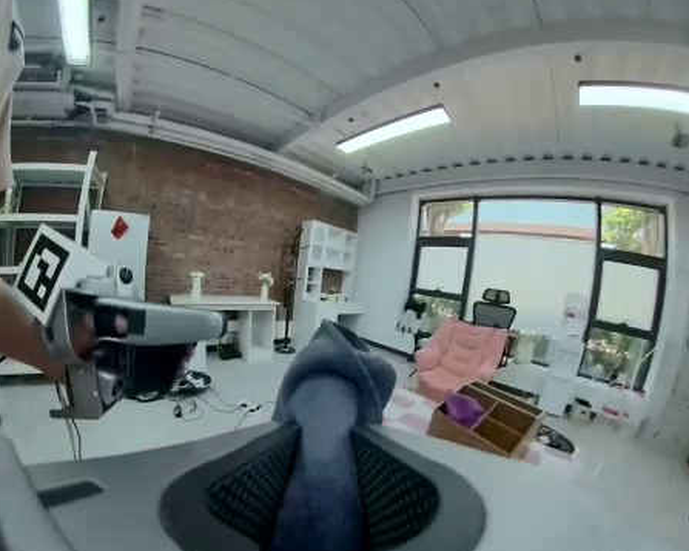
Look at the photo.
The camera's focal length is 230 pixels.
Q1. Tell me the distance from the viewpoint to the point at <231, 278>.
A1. Approximately 2.91m

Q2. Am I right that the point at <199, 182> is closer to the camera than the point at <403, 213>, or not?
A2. Yes

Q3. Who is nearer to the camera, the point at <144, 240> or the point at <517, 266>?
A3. The point at <144, 240>

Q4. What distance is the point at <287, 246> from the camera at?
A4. Approximately 3.49m

